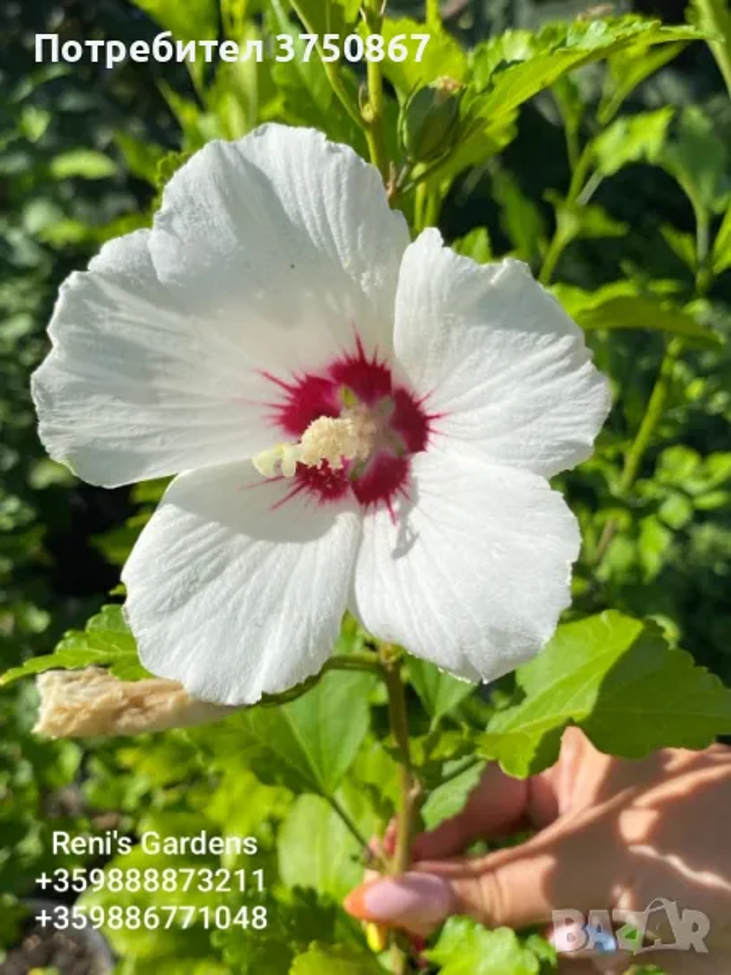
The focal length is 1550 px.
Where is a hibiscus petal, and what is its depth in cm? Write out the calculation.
Position in the image: (285, 242)
Endpoints: (177, 171), (392, 314)
Apparent size = √((392 − 177)² + (314 − 171)²) = 258 px
True size ≈ 4.5 cm
Distance from the camera = focal length × true size ÷ apparent size = 1550 × 4.5 ÷ 258 = 27.0 cm
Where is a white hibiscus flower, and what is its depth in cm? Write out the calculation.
Position in the image: (320, 423)
Endpoints: (135, 233), (540, 647)
Apparent size = √((540 − 135)² + (647 − 233)²) = 579 px
True size ≈ 10.3 cm
Distance from the camera = focal length × true size ÷ apparent size = 1550 × 10.3 ÷ 579 = 27.6 cm
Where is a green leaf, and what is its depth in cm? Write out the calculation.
Position in the image: (567, 56)
Endpoints: (488, 85), (692, 28)
Apparent size = √((692 − 488)² + (85 − 28)²) = 212 px
True size ≈ 3.8 cm
Distance from the camera = focal length × true size ÷ apparent size = 1550 × 3.8 ÷ 212 = 27.8 cm
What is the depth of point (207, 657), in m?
0.273
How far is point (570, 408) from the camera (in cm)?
25.8
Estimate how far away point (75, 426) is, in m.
0.278
